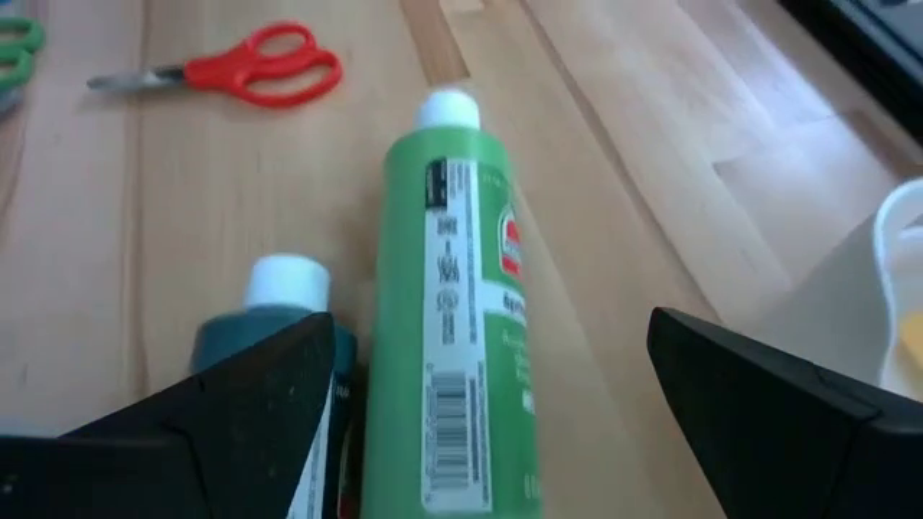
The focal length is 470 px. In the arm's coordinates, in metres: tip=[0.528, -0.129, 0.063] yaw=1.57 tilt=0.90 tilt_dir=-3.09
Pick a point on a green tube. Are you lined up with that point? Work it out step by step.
Green tube: at (455, 332)
Going straight down, the gripper lands at: (504, 373)
Offset right in the image ≈ -0.014 m
Offset up in the image ≈ 0.011 m
Image right, in the arm's axes = (cos(yaw), sin(yaw)) = (cos(1.57), sin(1.57)) = (0.001, 1.000)
Image up, in the arm's axes = (-sin(yaw), cos(yaw)) = (-1.000, 0.001)
Move = offset right × image right + offset up × image up = -0.014 × (0.001, 1.000) + 0.011 × (-1.000, 0.001) = (-0.011, -0.014) m
Goal = tip + move = (0.528, -0.129) + (-0.011, -0.014) = (0.517, -0.143) m
Length of the move = √((-0.011)² + (-0.014)²) = 0.018 m
Lined up (within 0.02 m)? 0.018 < 0.02, so yes
